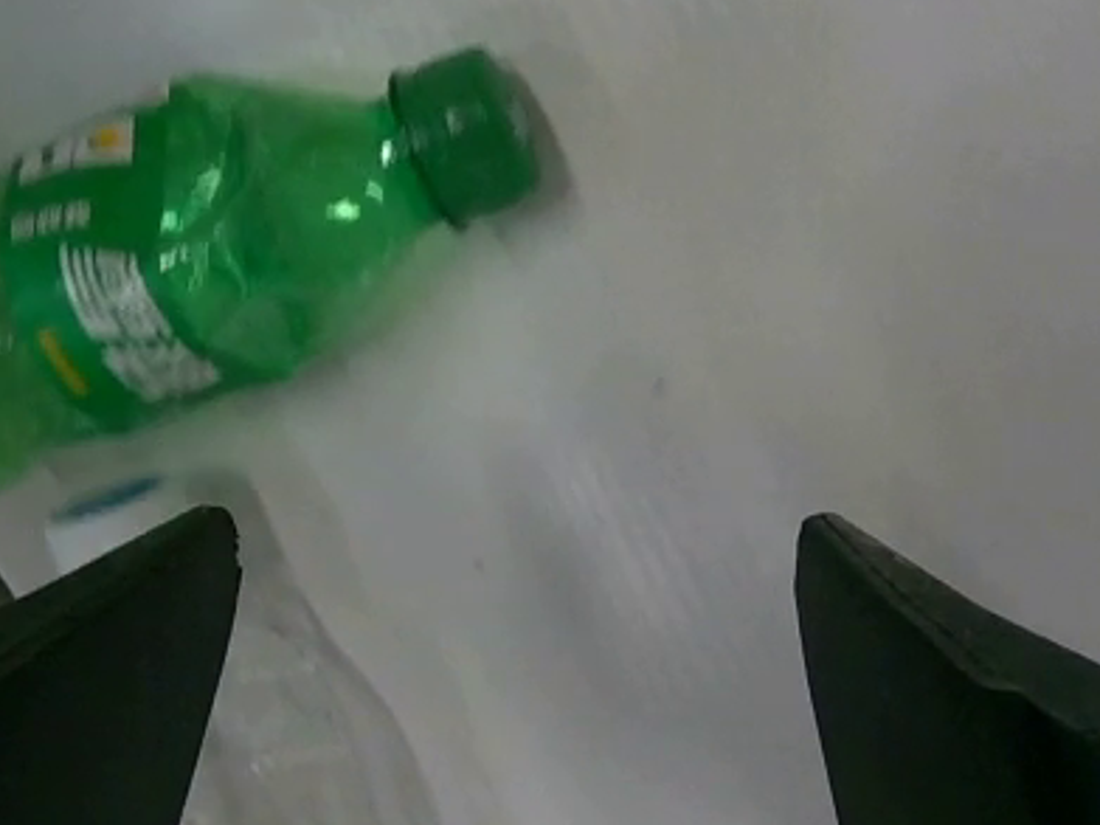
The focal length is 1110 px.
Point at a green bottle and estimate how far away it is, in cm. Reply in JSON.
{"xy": [170, 257], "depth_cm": 19.1}
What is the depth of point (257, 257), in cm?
19.7
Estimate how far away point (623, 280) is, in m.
0.223
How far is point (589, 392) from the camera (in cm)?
23.3
